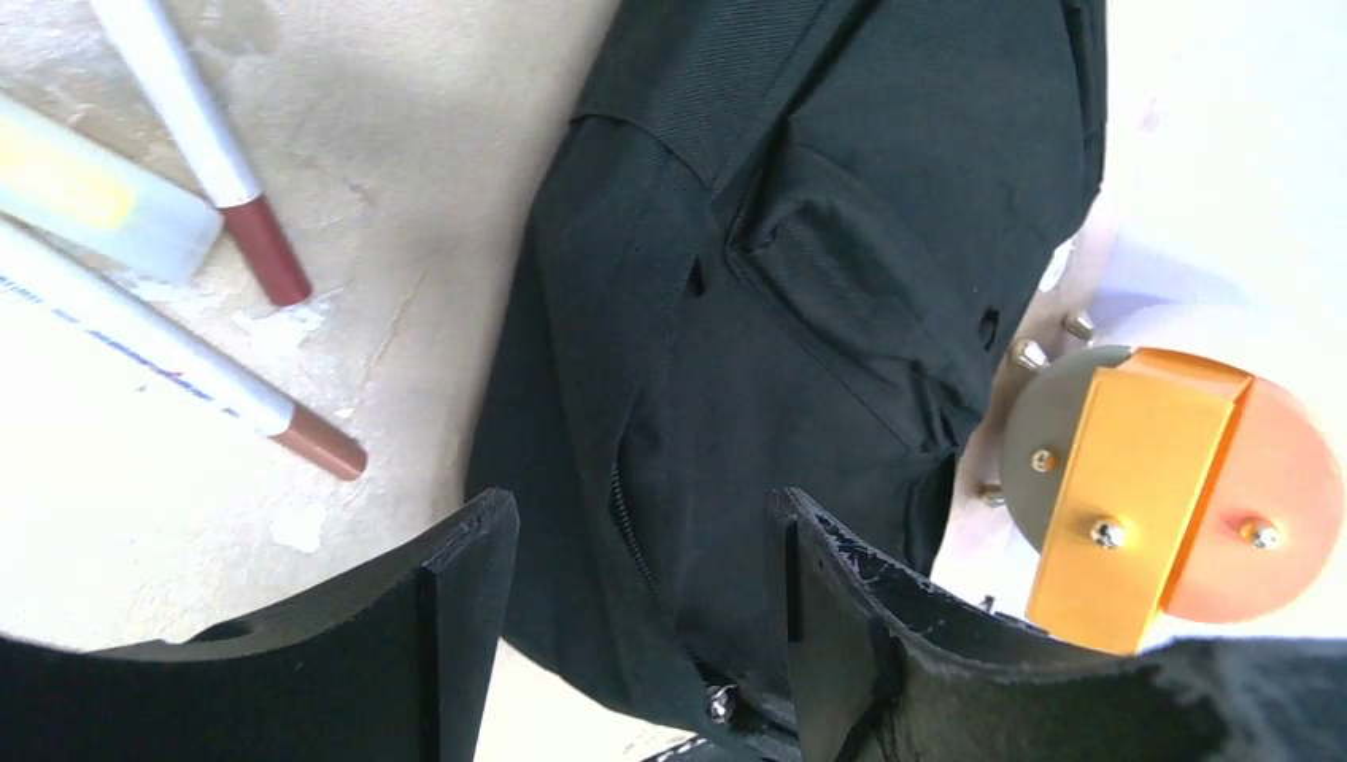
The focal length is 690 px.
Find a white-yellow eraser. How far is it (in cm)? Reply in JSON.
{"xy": [96, 199], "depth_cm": 16.0}
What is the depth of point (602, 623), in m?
0.226
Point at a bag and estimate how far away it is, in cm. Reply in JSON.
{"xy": [826, 238], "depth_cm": 25.2}
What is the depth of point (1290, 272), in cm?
62.9
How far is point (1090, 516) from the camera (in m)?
0.498
